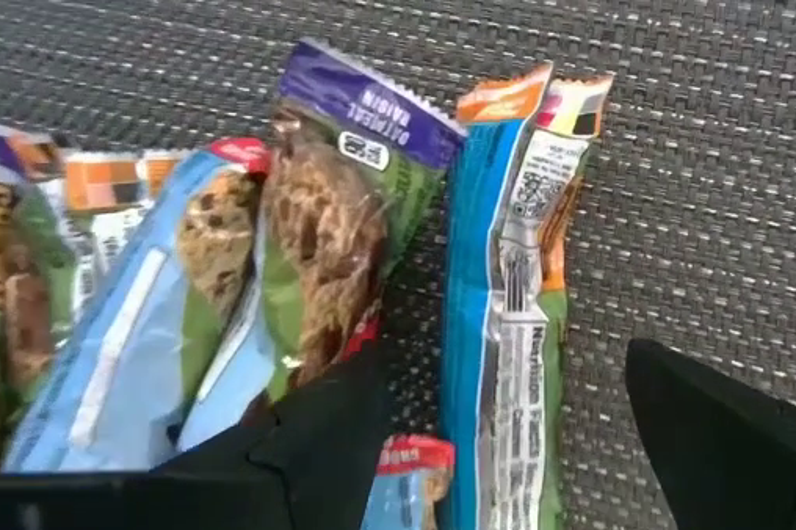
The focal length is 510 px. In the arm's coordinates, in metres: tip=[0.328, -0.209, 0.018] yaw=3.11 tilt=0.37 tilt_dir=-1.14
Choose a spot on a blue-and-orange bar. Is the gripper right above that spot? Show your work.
Blue-and-orange bar: at (506, 345)
Going straight down, the gripper lands at: (520, 365)
Error right in the picture ≈ -0.002 m
Error up in the picture ≈ 0.005 m
Picture right, in the arm's axes = (cos(yaw), sin(yaw)) = (cos(3.11), sin(3.11)) = (-1.000, 0.032)
Picture up, in the arm's axes = (-sin(yaw), cos(yaw)) = (-0.032, -1.000)
Move = error right × picture right + error up × picture up = -0.002 × (-1.000, 0.032) + 0.005 × (-0.032, -1.000) = (0.002, -0.005) m
Target = tip + move = (0.328, -0.209) + (0.002, -0.005) = (0.330, -0.214) m
Length of the move = √(0.002² + (-0.005)²) = 0.005 m
Lined up (within 0.02 m)? 0.005 < 0.02, so yes
